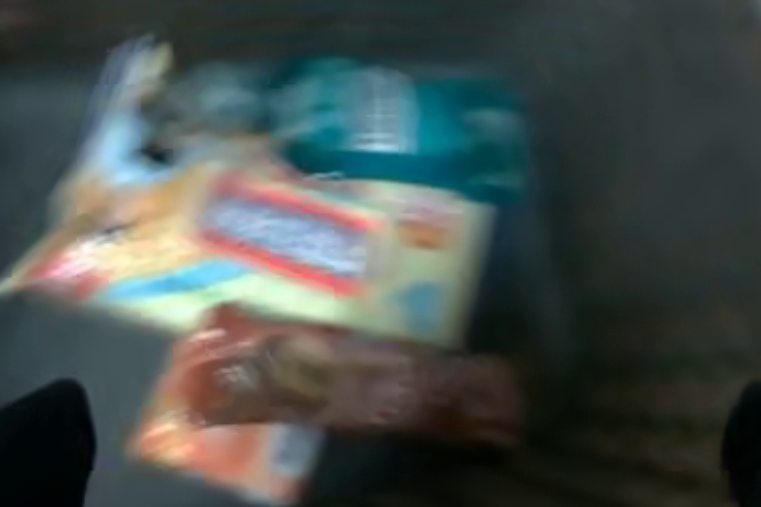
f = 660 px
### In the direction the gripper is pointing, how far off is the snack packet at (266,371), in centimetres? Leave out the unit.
15.0

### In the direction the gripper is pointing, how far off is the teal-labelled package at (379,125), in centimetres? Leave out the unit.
25.1

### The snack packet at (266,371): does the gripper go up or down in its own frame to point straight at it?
down

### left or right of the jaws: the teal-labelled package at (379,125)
left

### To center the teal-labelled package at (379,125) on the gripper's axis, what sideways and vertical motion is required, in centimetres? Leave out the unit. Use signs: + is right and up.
-1.2, -4.8

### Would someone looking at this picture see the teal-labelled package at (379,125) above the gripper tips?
yes

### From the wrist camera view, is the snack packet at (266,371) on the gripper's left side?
yes

